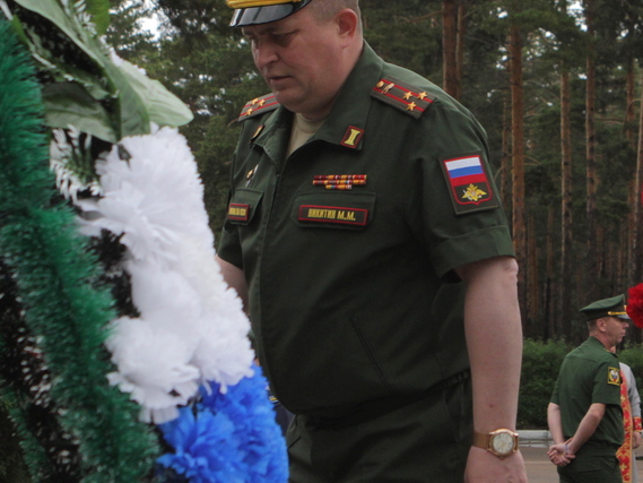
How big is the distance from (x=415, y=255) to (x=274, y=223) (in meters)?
0.37

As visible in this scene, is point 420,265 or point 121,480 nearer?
point 121,480

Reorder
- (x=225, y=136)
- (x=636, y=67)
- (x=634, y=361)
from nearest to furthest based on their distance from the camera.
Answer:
(x=634, y=361), (x=225, y=136), (x=636, y=67)

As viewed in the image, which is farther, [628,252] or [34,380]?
[628,252]

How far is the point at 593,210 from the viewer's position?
33.0 m

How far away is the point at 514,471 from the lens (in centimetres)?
289

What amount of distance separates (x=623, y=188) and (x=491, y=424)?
45.6m

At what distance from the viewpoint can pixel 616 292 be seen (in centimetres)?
4248

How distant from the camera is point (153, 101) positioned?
67.0 inches

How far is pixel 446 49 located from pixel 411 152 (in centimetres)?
2592

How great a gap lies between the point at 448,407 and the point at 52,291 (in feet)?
5.29

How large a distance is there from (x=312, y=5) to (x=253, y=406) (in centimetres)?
171

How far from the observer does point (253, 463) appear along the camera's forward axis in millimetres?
1631

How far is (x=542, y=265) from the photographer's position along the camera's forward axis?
5629 centimetres

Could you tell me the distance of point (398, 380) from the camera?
9.61 ft

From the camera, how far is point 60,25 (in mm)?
1636

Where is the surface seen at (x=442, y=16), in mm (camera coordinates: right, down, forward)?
(2761, -5136, 29183)

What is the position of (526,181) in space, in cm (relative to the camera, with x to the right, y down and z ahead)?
(652, -191, 4077)

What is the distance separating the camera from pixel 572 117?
41.8 metres

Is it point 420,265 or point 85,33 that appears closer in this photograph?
point 85,33

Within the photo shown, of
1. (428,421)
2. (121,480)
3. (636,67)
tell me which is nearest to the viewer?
(121,480)

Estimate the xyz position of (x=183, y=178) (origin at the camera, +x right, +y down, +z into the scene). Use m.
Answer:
(-0.18, -0.08, 1.65)

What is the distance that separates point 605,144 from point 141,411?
42336mm
